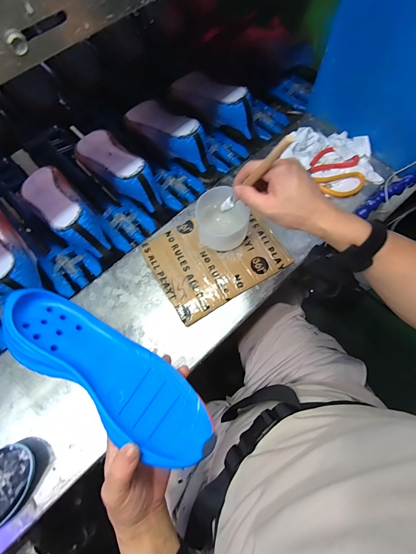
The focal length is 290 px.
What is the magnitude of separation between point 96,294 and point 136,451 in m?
0.303

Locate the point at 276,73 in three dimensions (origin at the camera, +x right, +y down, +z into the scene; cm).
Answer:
(19.0, -56.7, 79.4)

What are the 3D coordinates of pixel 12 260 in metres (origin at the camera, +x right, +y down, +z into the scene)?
(-0.329, -0.028, 0.481)

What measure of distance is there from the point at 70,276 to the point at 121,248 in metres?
0.114

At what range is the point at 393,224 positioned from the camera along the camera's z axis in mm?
713

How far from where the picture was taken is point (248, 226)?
0.539 meters

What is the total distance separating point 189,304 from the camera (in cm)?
49.2

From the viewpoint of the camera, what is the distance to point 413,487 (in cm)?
19.4

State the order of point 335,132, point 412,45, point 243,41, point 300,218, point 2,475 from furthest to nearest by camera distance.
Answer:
point 243,41 → point 335,132 → point 412,45 → point 2,475 → point 300,218

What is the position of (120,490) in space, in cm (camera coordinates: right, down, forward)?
(-8.6, 20.9, 27.9)

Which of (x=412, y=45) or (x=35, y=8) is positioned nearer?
(x=35, y=8)

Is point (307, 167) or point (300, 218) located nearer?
point (300, 218)

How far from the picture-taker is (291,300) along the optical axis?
109.1cm

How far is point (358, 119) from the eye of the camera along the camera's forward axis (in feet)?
2.007

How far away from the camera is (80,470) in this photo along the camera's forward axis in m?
0.431

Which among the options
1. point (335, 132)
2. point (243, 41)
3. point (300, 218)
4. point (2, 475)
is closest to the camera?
point (300, 218)

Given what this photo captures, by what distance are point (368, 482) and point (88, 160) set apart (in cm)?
67.7

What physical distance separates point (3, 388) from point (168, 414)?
31.8 centimetres

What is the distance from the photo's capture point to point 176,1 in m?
0.784

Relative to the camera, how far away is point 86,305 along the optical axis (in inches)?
20.17

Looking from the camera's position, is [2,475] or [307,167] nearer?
[2,475]

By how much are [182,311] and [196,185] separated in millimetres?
308

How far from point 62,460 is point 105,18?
57.0 cm
